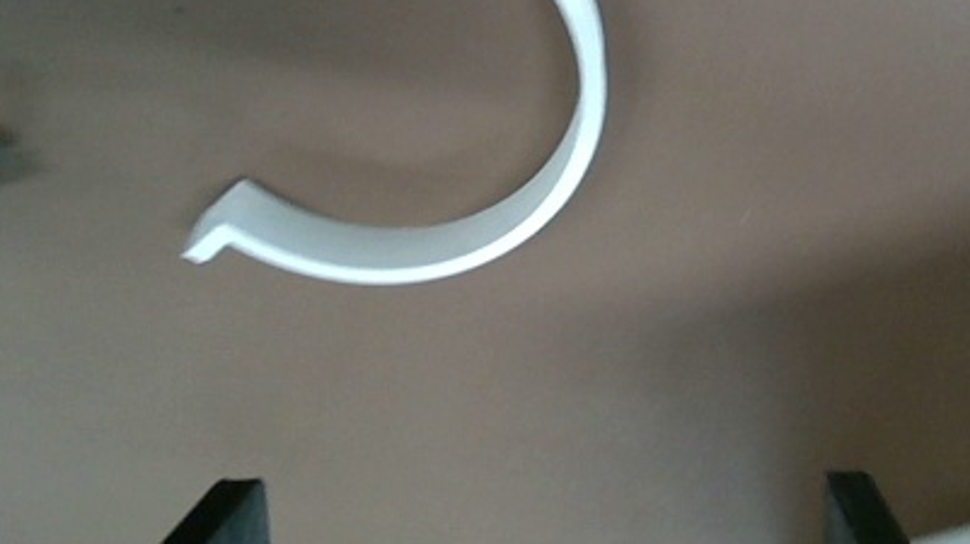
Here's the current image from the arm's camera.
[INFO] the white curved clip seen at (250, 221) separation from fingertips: 0.210 m
